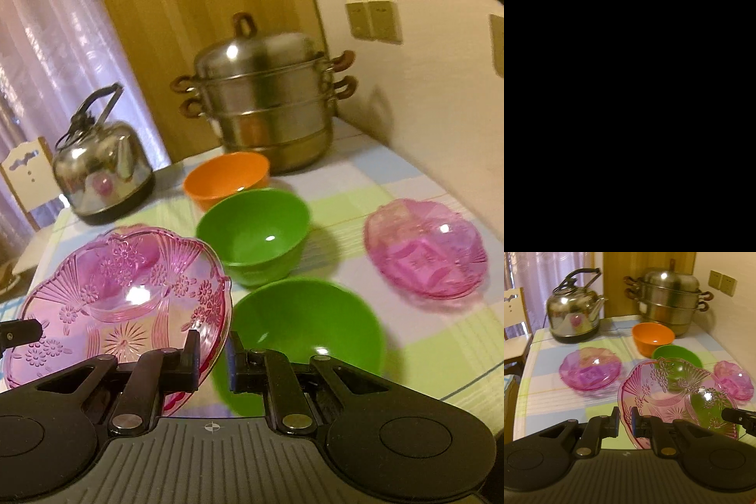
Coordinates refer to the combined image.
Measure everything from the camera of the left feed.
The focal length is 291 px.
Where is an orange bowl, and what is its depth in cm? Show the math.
Pixel: (228, 179)
Edge pixels: (186, 194), (268, 160)
Size in the image = sqrt((268 - 186)^2 + (194 - 160)^2) = 89 px
Physical size ≈ 15.1 cm
Depth = focal length * physical size / size in the image = 291 * 15.1 / 89 = 49.4 cm
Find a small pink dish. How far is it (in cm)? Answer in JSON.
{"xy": [426, 248], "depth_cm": 31.7}
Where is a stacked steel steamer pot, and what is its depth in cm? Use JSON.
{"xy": [267, 105], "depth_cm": 45.3}
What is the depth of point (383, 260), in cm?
31.2
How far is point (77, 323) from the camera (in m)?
0.20
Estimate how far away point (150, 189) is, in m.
0.66
